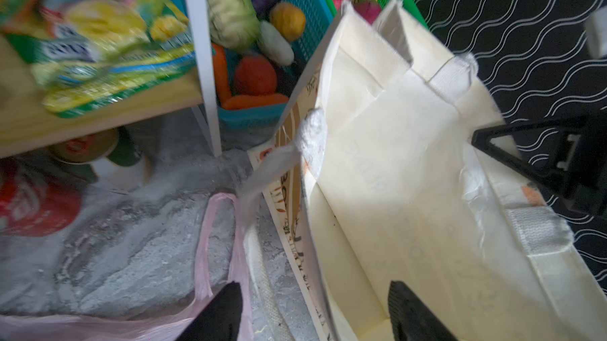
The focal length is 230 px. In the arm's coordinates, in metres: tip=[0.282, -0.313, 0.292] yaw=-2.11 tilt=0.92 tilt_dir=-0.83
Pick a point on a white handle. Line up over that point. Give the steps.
White handle: at (311, 135)
Where the gripper would land: (249, 278)
Offset right in the image ~ 0.002 m
Offset up in the image ~ 0.077 m
Image right, in the arm's axes = (cos(yaw), sin(yaw)) = (cos(-2.11), sin(-2.11)) = (-0.513, -0.858)
Image up, in the arm's axes = (-sin(yaw), cos(yaw)) = (0.858, -0.513)
Move = offset right * image right + offset up * image up = 0.002 * (-0.513, -0.858) + 0.077 * (0.858, -0.513) = (0.065, -0.041) m
New position = tip + move = (0.282, -0.313) + (0.065, -0.041) = (0.347, -0.354) m
Distance to move = sqrt(0.065**2 + (-0.041)**2) = 0.077 m
Lined up before moving (within 0.02 m)? 0.077 >= 0.02, so no
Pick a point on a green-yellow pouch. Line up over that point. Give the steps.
Green-yellow pouch: at (104, 41)
Where the gripper would land: (249, 278)
Offset right in the image ~ -0.153 m
Offset up in the image ~ 0.175 m
Image right, in the arm's axes = (cos(yaw), sin(yaw)) = (cos(-2.11), sin(-2.11)) = (-0.513, -0.858)
Image up, in the arm's axes = (-sin(yaw), cos(yaw)) = (0.858, -0.513)
Move = offset right * image right + offset up * image up = -0.153 * (-0.513, -0.858) + 0.175 * (0.858, -0.513) = (0.229, 0.041) m
New position = tip + move = (0.282, -0.313) + (0.229, 0.041) = (0.511, -0.272) m
Distance to move = sqrt(0.229**2 + 0.041**2) = 0.233 m
Lined up before moving (within 0.02 m)? 0.233 >= 0.02, so no
